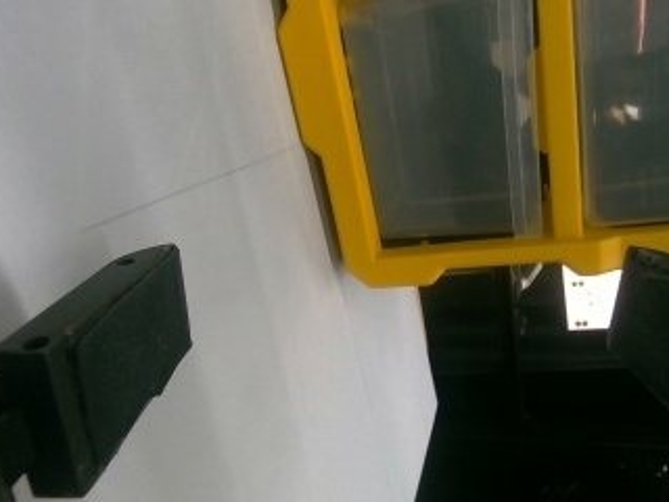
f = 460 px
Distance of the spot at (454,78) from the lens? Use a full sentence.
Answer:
The estimated depth of the spot at (454,78) from the camera is 19.4 centimetres.
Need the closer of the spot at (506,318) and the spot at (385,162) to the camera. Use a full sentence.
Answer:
For the spot at (506,318) versus the spot at (385,162), closer to the camera is the spot at (385,162).
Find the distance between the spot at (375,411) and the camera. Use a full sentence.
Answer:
In camera coordinates, the spot at (375,411) has a depth of 28.4 centimetres.
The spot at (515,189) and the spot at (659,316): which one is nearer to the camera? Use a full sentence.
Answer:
Weighing the spot at (515,189) against the spot at (659,316) for camera distance, the nearer is the spot at (659,316).
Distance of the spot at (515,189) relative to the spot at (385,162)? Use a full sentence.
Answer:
The spot at (385,162) and the spot at (515,189) sit about 6.2 centimetres from each other.
